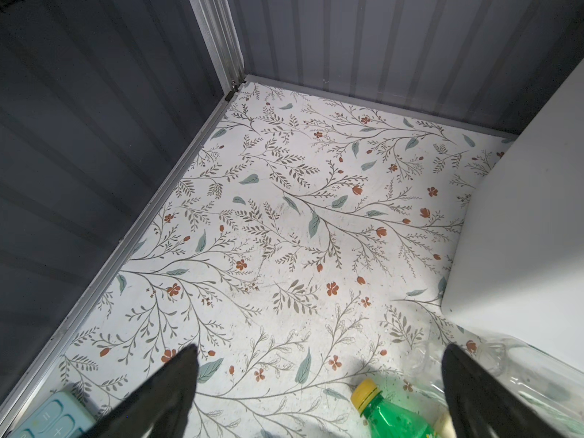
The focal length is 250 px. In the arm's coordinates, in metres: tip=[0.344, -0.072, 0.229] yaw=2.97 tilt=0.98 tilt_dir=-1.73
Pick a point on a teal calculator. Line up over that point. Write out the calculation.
Teal calculator: at (52, 417)
Where the gripper would land: (318, 366)
Error right in the image ≈ -0.273 m
Error up in the image ≈ -0.041 m
Image right, in the arm's axes = (cos(yaw), sin(yaw)) = (cos(2.97), sin(2.97)) = (-0.985, 0.171)
Image up, in the arm's axes = (-sin(yaw), cos(yaw)) = (-0.171, -0.985)
Move = error right × image right + error up × image up = -0.273 × (-0.985, 0.171) + (-0.041) × (-0.171, -0.985) = (0.276, -0.006) m
New position = tip + move = (0.344, -0.072) + (0.276, -0.006) = (0.620, -0.078) m
Distance to move = √(0.276² + (-0.006)²) = 0.276 m
Lined up to begin with (within 0.02 m)? 0.276 ≥ 0.02, so no
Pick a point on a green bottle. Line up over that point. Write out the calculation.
Green bottle: at (389, 413)
Where the gripper would land: (318, 366)
Error right in the image ≈ 0.067 m
Error up in the image ≈ -0.038 m
Image right, in the arm's axes = (cos(yaw), sin(yaw)) = (cos(2.97), sin(2.97)) = (-0.985, 0.171)
Image up, in the arm's axes = (-sin(yaw), cos(yaw)) = (-0.171, -0.985)
Move = error right × image right + error up × image up = 0.067 × (-0.985, 0.171) + (-0.038) × (-0.171, -0.985) = (-0.059, 0.049) m
New position = tip + move = (0.344, -0.072) + (-0.059, 0.049) = (0.285, -0.023) m
Distance to move = √((-0.059)² + 0.049²) = 0.077 m
Lined up to begin with (within 0.02 m)? 0.077 ≥ 0.02, so no
